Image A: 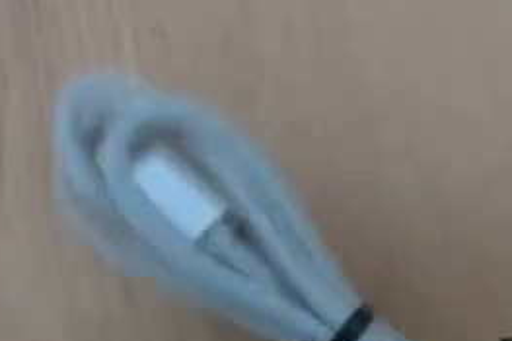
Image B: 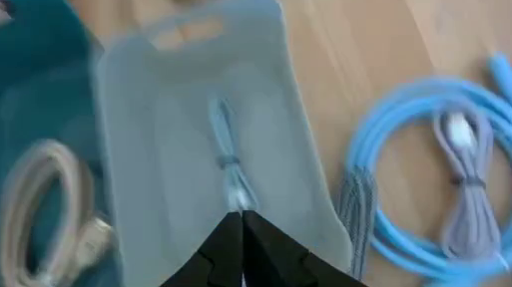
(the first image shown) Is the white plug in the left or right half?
Left
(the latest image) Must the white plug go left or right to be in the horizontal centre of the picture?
Left
